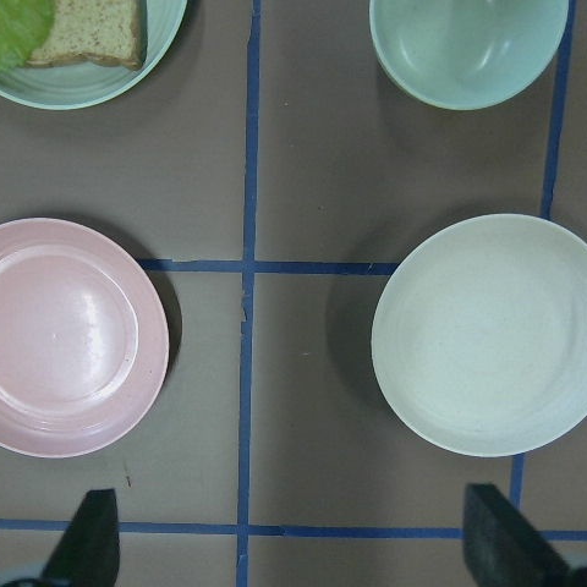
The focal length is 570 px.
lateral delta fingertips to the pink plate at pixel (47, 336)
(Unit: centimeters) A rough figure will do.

Left 18 centimeters

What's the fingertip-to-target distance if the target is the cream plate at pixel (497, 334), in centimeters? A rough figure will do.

About 37 centimeters

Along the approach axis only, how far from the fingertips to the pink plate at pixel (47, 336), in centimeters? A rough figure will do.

About 33 centimeters

